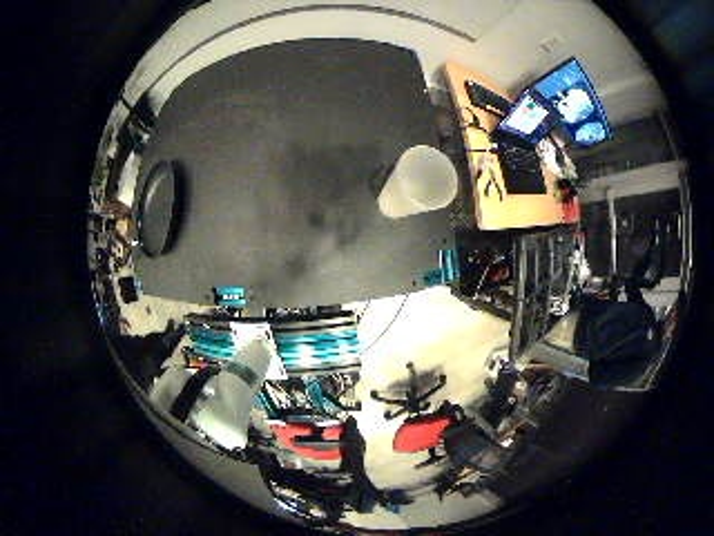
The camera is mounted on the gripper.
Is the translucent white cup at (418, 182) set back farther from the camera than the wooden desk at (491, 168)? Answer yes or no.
no

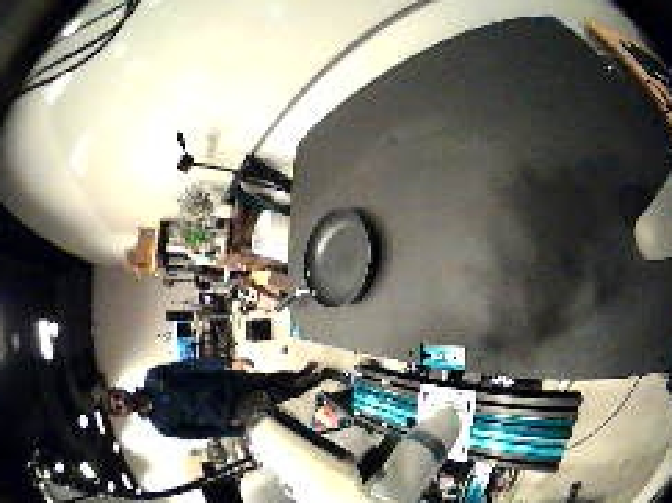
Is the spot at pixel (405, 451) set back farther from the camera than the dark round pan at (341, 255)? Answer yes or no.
no

